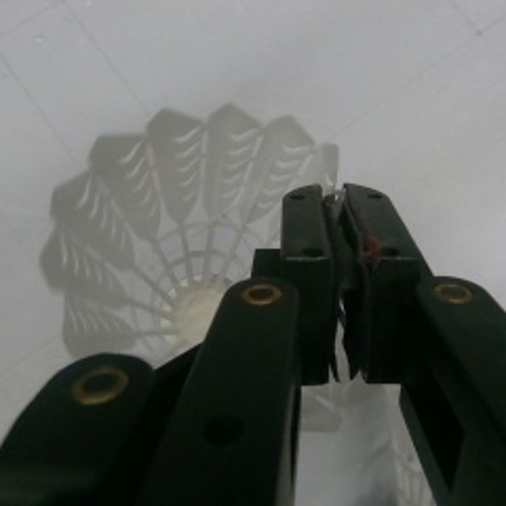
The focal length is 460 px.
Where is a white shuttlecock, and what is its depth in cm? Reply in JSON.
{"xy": [167, 216], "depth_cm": 16.0}
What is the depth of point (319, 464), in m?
0.15
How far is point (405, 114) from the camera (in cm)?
17.0
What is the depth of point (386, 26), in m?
0.18
